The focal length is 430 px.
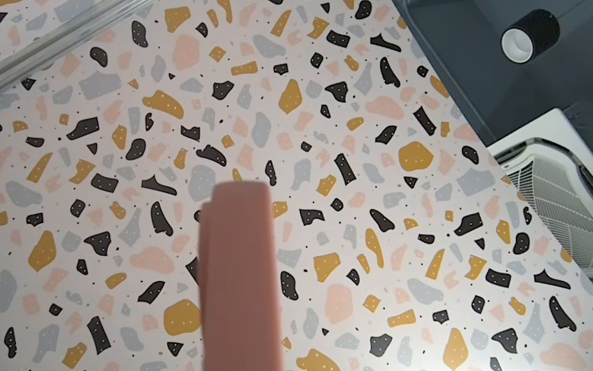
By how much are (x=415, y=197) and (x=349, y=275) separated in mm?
187

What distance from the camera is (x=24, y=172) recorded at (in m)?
0.681

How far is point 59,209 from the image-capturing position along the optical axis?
0.682 m

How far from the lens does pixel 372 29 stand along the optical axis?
2.850ft

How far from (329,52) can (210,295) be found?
0.811m

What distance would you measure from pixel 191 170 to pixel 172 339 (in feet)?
0.875

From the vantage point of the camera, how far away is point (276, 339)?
0.069 m

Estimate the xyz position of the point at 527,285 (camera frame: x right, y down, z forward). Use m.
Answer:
(0.398, 0.168, 0.822)

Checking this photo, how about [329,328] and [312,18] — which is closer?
[329,328]

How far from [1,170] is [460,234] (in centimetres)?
81.3

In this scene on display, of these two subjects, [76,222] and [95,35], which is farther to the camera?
[95,35]

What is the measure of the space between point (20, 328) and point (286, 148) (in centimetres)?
52.4

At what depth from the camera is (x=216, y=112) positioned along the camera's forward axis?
0.772 meters

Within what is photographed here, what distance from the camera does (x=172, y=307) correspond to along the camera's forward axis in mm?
690

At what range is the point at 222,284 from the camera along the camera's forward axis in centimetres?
7.3

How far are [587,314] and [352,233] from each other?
426mm

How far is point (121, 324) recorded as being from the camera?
66.6 centimetres

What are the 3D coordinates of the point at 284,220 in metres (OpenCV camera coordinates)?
(-0.027, 0.060, 0.763)

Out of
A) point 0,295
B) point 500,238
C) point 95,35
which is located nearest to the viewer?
point 0,295

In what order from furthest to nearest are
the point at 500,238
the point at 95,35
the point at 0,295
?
the point at 500,238, the point at 95,35, the point at 0,295

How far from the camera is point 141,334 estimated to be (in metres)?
0.669

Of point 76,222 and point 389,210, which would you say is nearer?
point 76,222

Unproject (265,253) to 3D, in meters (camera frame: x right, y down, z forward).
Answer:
(-0.006, 0.012, 0.078)
